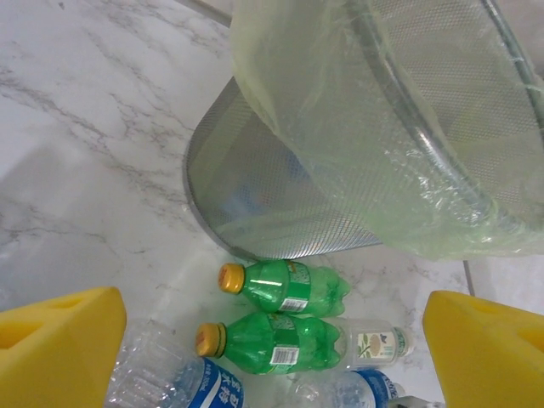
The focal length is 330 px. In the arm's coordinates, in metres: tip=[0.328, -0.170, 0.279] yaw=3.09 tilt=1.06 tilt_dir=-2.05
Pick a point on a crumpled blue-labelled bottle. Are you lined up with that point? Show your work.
Crumpled blue-labelled bottle: pixel (171, 383)
Going straight down, the gripper lands at: (99, 327)
Offset right in the image ≈ 0.067 m
Offset up in the image ≈ -0.046 m
Image right, in the arm's axes = (cos(yaw), sin(yaw)) = (cos(3.09), sin(3.09)) = (-0.999, 0.052)
Image up, in the arm's axes = (-sin(yaw), cos(yaw)) = (-0.052, -0.999)
Move = offset right * image right + offset up * image up = 0.067 * (-0.999, 0.052) + (-0.046) * (-0.052, -0.999) = (-0.065, 0.049) m
Goal = tip + move = (0.328, -0.170) + (-0.065, 0.049) = (0.263, -0.121) m
Length of the move = sqrt((-0.065)^2 + 0.049^2) = 0.081 m
Lined up (within 0.02 m)? 0.081 >= 0.02, so no
